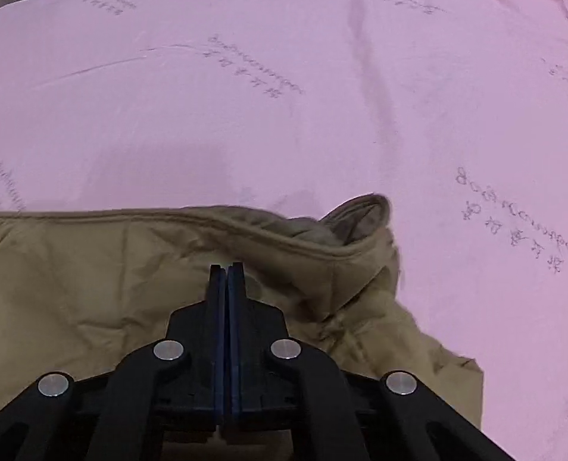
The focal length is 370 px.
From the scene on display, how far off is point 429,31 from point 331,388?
1.109ft

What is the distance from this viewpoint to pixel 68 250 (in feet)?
0.497

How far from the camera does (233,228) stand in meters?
0.135

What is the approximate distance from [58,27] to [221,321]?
0.432 m

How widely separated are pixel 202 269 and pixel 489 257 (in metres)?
0.149

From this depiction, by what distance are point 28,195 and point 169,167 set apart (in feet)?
0.355

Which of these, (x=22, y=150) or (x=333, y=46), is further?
(x=333, y=46)

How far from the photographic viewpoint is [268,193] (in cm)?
20.5

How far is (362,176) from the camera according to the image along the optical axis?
20.9 cm

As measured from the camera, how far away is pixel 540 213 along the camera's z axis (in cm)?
19.2

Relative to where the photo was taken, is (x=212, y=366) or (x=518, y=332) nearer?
(x=212, y=366)

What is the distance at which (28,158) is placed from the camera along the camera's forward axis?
0.762 feet

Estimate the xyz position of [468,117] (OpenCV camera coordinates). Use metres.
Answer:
(0.136, -0.076, 0.235)

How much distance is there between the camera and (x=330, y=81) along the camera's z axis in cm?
25.7

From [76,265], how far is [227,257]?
0.073 meters

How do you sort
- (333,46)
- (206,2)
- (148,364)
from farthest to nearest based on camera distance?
(206,2)
(333,46)
(148,364)

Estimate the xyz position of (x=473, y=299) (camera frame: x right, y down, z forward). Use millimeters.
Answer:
(96, 37, 167)

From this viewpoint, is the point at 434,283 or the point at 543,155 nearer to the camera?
the point at 434,283

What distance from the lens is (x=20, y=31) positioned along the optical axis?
34.1 centimetres

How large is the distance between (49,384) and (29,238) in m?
0.122

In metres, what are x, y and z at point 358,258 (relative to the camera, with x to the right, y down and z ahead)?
(0.025, 0.010, 0.122)

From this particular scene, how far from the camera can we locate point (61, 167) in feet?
0.745

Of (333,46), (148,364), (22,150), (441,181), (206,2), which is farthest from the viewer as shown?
(206,2)
